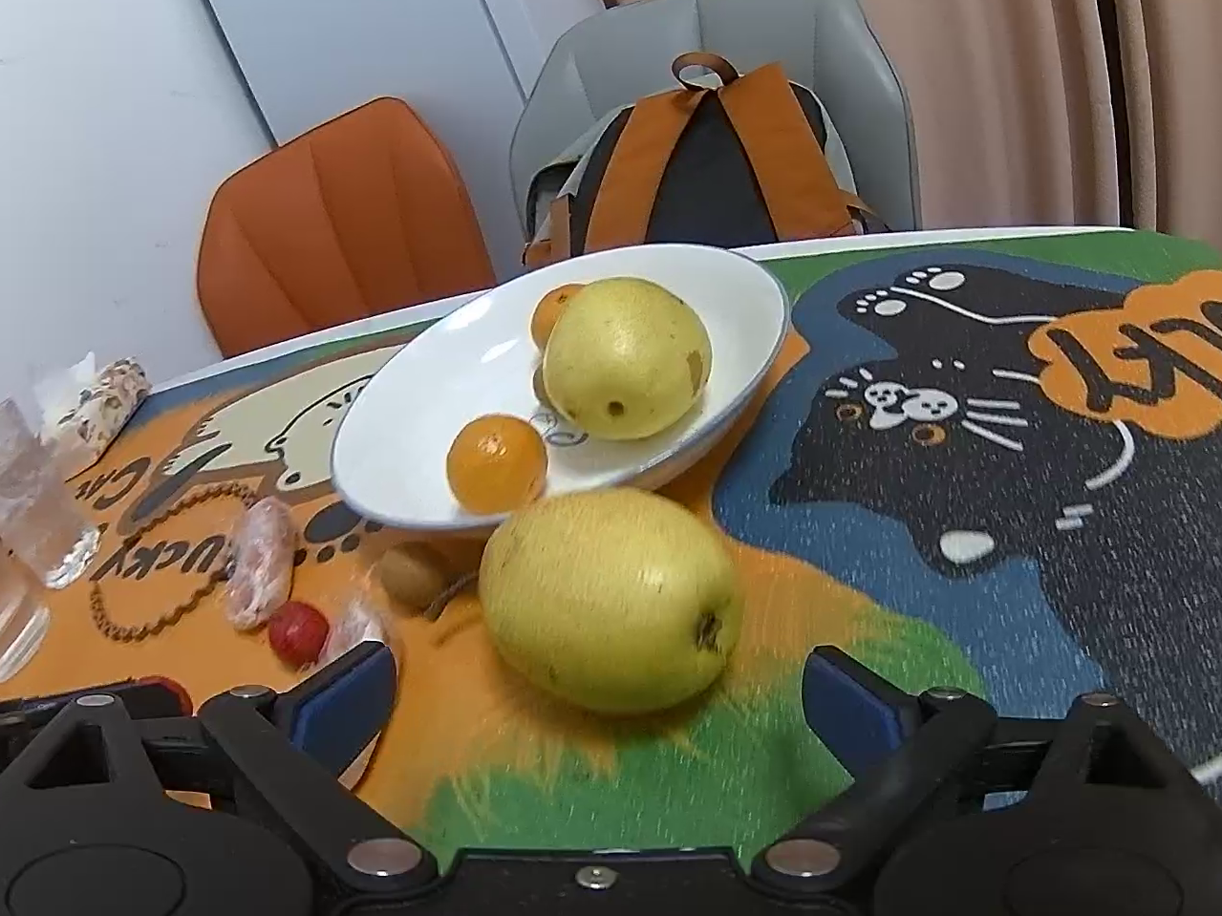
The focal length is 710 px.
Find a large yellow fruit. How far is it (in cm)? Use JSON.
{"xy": [610, 598], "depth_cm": 17.0}
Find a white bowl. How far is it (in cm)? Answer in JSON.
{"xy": [471, 365], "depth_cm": 37.4}
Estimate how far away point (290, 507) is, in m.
0.369
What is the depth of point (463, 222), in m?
0.997
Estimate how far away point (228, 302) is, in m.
1.034
